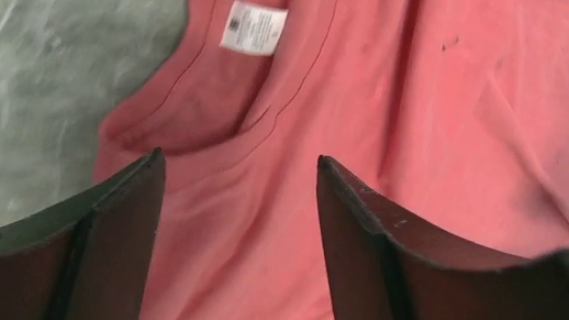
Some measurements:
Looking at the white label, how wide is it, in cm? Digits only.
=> 3.0
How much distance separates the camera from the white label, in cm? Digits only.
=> 22.8
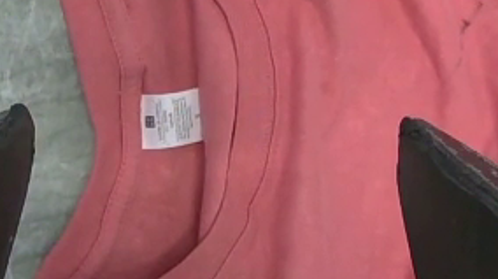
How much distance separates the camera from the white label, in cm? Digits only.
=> 32.4
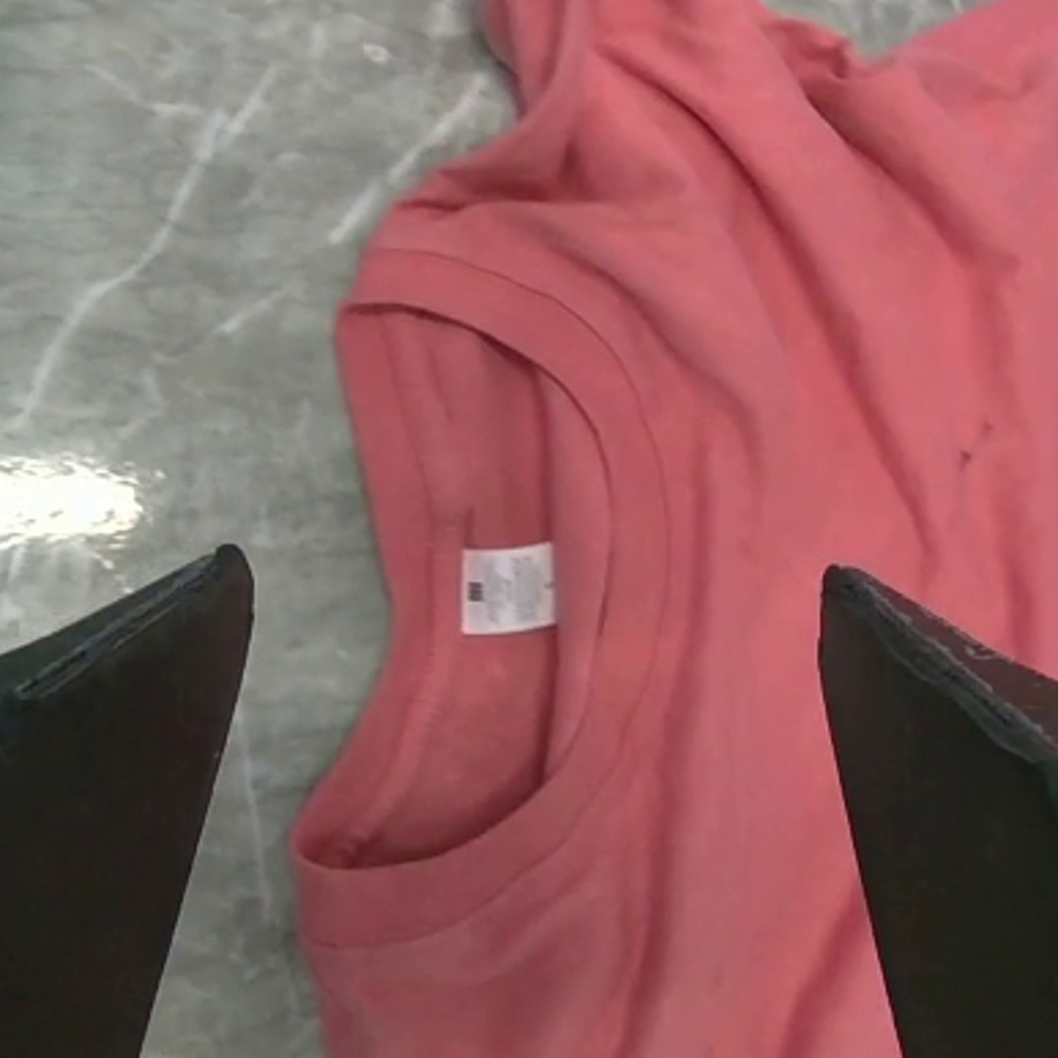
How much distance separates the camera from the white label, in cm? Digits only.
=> 32.8
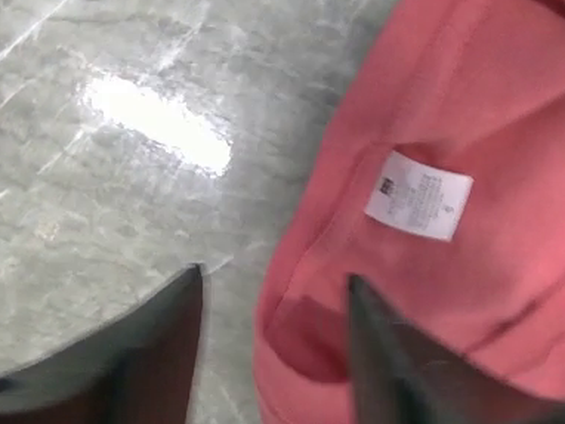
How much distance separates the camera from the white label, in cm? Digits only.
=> 20.6
